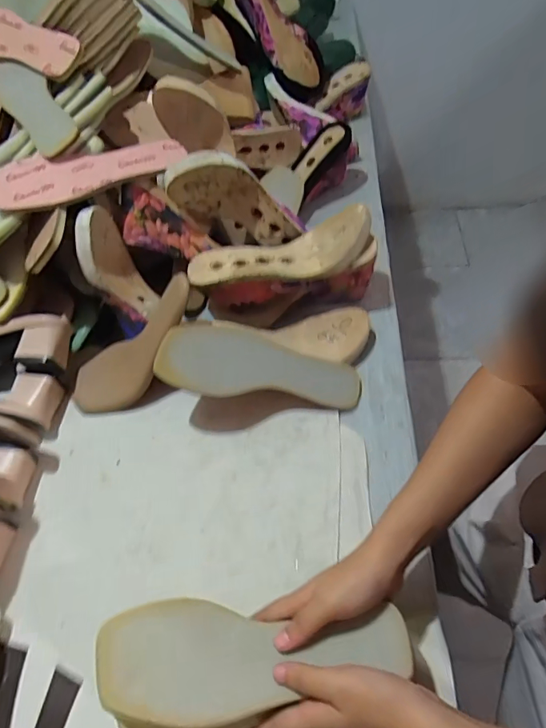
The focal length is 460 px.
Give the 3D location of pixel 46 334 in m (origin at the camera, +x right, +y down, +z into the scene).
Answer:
(-0.279, -0.036, 0.568)

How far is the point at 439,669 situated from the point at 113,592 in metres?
0.322

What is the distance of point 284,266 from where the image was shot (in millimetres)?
584

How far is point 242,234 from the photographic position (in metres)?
0.677

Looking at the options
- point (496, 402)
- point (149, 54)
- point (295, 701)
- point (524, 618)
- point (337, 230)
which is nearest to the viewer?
point (295, 701)

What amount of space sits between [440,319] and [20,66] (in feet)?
4.109

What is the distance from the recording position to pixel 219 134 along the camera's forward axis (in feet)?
2.152

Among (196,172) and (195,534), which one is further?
(196,172)

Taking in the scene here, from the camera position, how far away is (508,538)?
503mm

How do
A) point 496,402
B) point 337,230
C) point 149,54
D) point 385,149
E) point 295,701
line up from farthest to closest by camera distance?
1. point 385,149
2. point 149,54
3. point 337,230
4. point 496,402
5. point 295,701

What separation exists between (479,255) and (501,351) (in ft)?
1.125

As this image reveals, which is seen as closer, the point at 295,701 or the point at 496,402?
the point at 295,701

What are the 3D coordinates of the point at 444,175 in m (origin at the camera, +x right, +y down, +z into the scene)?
(0.606, -0.665, 1.629)

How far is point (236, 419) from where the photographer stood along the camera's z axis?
1.909ft

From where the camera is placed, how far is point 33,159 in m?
0.563

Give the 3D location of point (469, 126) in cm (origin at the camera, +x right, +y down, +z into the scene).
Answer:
(66.5, -80.3, 156.1)

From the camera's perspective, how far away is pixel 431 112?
1.479 m

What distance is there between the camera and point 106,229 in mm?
570

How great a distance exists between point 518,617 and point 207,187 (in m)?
0.622

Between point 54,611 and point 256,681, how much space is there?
24.9 centimetres

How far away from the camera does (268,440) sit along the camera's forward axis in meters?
0.561

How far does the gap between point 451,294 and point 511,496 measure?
1.138m

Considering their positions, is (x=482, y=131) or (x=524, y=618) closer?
(x=524, y=618)
